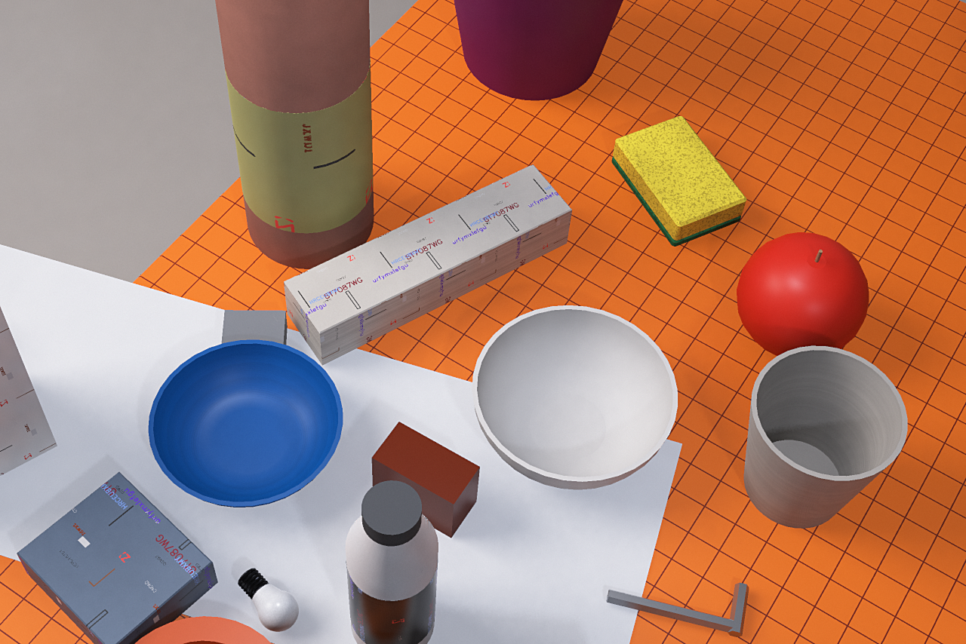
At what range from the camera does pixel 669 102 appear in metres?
1.060

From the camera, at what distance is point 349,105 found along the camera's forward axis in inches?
33.20

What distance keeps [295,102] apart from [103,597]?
0.303 metres

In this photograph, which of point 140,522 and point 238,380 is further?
point 238,380

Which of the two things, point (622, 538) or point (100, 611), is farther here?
point (622, 538)

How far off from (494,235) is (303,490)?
0.694ft

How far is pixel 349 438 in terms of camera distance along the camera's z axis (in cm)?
88.2

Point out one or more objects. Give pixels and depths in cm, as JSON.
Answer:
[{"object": "sponge", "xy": [678, 180], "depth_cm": 98.3}, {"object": "box", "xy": [426, 263], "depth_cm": 91.4}]

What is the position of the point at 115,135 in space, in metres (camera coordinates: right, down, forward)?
(-0.502, -0.255, 1.913)

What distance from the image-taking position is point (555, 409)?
0.897m

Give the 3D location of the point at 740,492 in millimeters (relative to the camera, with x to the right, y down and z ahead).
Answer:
(161, 107, 875)

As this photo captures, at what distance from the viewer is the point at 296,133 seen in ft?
2.762

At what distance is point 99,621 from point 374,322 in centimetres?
25.5

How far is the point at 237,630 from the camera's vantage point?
2.568 feet

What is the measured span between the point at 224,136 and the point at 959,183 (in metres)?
1.148

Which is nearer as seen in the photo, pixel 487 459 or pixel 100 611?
pixel 100 611

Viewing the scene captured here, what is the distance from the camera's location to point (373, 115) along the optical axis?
103.8 centimetres

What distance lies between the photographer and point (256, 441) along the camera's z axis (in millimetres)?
873
